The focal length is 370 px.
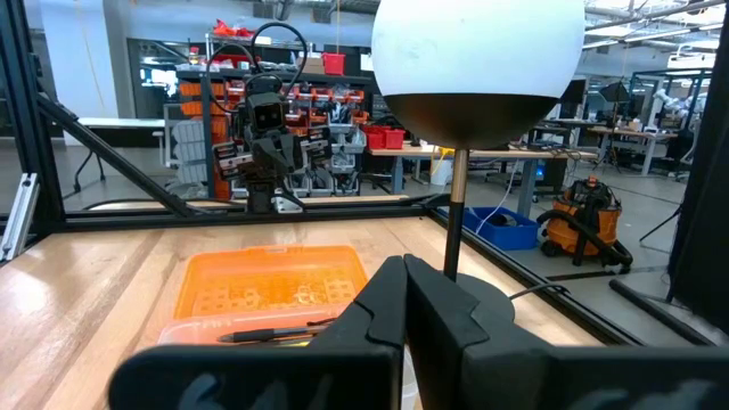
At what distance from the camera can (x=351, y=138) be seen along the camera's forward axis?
2.25 meters

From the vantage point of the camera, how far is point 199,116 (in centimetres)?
246.3

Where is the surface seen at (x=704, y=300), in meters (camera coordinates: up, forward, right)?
(-0.401, 1.575, 1.457)

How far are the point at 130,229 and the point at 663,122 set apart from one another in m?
6.24

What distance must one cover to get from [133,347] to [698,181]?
2038mm

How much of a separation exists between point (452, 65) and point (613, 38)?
6072mm

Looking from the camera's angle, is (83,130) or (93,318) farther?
(83,130)

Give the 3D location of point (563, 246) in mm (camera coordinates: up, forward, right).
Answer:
(-281, 2595, 1395)

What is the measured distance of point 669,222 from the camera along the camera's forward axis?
11.183 ft

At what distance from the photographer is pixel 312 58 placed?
2.19m

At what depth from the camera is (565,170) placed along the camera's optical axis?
361.6cm

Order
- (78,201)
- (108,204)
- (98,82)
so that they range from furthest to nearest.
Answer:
(98,82), (78,201), (108,204)

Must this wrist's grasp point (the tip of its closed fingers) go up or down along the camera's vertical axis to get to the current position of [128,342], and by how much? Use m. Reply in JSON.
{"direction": "down", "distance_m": 0.117}

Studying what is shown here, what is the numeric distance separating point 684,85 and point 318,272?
20.665ft

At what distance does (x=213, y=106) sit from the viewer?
2348 mm

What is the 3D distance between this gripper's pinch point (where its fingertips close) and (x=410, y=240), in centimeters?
56.6

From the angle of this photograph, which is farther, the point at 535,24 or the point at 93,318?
the point at 93,318

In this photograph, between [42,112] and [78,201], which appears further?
[78,201]

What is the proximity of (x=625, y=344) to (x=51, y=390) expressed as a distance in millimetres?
549

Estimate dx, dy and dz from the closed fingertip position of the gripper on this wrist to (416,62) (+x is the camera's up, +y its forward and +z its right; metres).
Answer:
(0.138, 0.194, 0.031)

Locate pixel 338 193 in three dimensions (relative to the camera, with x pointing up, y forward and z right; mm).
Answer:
(87, 2313, -170)

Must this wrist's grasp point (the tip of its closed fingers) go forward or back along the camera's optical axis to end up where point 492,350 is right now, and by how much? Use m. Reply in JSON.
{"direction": "back", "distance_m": 0.054}

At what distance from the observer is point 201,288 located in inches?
18.02

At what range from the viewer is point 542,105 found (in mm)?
312

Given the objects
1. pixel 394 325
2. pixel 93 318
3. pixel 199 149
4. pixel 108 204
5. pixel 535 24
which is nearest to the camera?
pixel 394 325

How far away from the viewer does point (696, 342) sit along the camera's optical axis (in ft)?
5.52

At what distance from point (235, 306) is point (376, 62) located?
31.1cm
